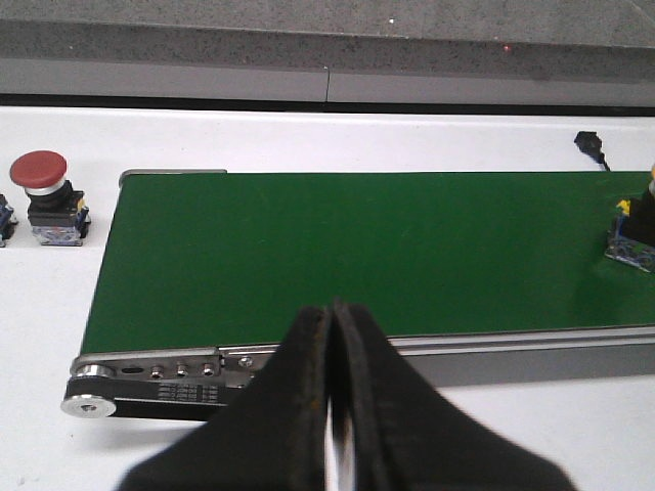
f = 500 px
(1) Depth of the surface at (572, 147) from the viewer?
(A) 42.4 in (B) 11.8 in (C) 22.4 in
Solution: (C) 22.4 in
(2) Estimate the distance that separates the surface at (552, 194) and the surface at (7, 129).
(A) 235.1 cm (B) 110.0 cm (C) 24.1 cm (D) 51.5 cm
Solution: (D) 51.5 cm
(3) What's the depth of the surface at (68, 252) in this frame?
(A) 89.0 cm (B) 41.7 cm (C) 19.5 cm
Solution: (B) 41.7 cm
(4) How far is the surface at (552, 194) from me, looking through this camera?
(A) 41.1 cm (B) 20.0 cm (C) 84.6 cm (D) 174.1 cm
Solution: (A) 41.1 cm
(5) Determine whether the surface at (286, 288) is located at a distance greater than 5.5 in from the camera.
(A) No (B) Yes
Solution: (B) Yes
